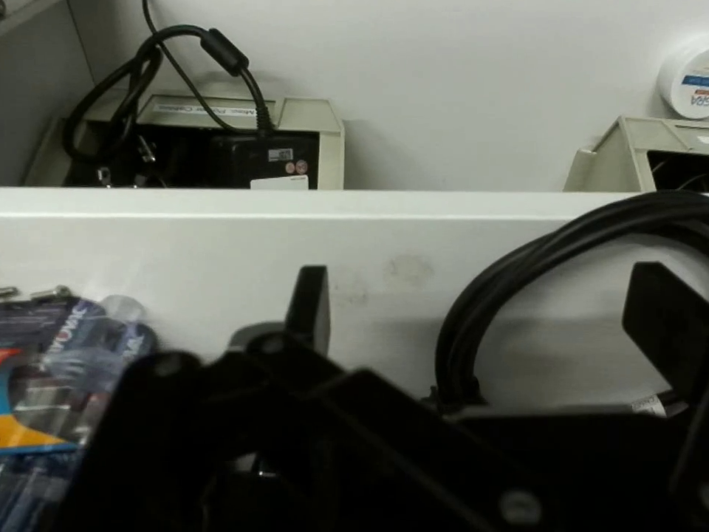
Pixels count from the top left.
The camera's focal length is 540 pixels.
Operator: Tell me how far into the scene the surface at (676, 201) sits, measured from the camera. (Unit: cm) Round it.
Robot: 19 centimetres
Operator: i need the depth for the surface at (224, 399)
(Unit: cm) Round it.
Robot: 11 centimetres
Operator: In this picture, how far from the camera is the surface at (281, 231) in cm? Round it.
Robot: 20 centimetres
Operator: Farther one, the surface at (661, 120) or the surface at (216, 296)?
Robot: the surface at (661, 120)
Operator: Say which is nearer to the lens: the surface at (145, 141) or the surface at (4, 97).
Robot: the surface at (4, 97)
